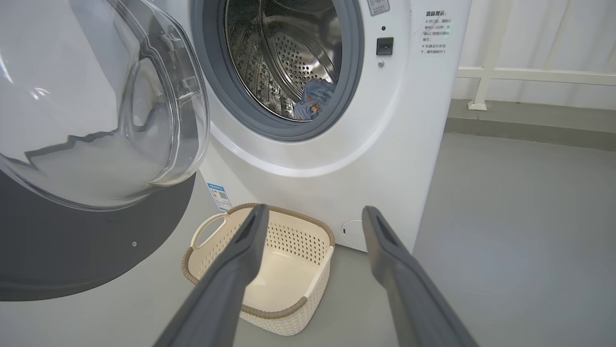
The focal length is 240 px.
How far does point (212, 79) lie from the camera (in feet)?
1.540

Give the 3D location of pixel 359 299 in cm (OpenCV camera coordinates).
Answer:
(10.9, 26.4, 48.9)

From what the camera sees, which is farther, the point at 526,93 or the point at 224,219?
the point at 526,93

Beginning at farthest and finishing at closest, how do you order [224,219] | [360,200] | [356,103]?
[224,219] → [360,200] → [356,103]

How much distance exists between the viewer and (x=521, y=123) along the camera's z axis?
37.24 inches

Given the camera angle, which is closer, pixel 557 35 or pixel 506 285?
pixel 506 285

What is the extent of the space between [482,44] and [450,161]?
49.4cm

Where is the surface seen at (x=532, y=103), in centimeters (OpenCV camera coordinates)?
(101.9, -30.8, 103.2)

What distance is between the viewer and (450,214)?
26.02 inches

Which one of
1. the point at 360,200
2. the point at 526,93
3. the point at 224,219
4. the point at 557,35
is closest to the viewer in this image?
the point at 360,200

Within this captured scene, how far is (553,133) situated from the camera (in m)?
0.915

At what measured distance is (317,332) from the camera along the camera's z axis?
44.3 cm

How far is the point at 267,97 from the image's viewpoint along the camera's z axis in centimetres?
68.3

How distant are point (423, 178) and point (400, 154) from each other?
57mm

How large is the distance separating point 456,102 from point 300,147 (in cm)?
96.8

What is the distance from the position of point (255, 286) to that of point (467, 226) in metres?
0.559

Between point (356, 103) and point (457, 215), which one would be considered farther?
point (457, 215)

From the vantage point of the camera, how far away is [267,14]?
0.645 meters

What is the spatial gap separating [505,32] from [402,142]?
2.891 feet

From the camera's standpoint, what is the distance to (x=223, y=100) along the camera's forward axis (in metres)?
0.490

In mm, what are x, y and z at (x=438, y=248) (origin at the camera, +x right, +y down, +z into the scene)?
(319, 187, 572)

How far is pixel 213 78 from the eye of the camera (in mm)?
467

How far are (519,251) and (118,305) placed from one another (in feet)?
3.107
